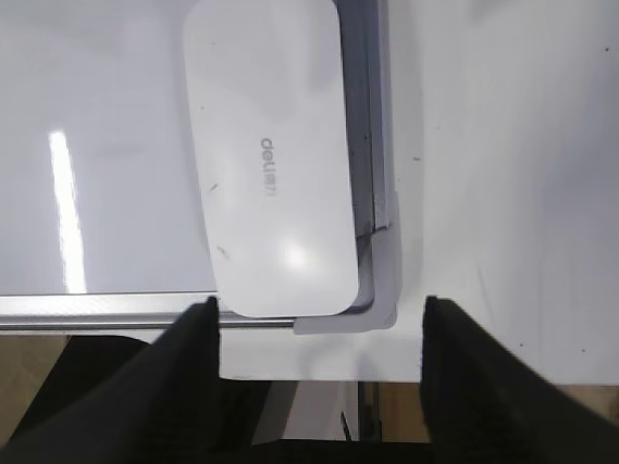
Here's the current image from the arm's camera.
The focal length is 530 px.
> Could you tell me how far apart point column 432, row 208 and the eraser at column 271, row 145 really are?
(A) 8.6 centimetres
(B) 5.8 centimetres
(A) 8.6 centimetres
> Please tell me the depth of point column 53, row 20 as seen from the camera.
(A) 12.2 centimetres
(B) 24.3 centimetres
(B) 24.3 centimetres
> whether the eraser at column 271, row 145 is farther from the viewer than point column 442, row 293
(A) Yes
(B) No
(B) No
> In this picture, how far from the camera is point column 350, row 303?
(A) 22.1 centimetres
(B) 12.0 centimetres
(A) 22.1 centimetres
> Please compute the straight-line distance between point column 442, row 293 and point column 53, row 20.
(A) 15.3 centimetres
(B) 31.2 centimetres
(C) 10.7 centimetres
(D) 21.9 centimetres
(D) 21.9 centimetres
